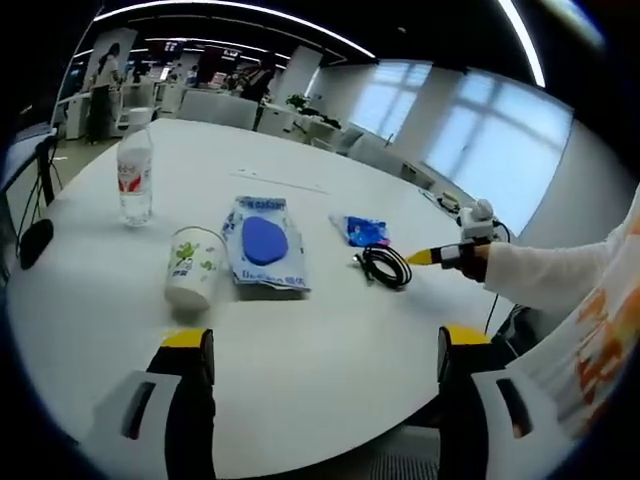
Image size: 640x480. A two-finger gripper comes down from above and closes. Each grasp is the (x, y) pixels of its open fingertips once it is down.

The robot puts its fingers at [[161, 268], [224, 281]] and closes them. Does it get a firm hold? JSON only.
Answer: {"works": true}

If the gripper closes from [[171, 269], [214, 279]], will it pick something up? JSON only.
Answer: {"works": false, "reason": "slips"}

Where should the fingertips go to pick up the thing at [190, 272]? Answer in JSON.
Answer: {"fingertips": [[160, 265], [228, 278]]}

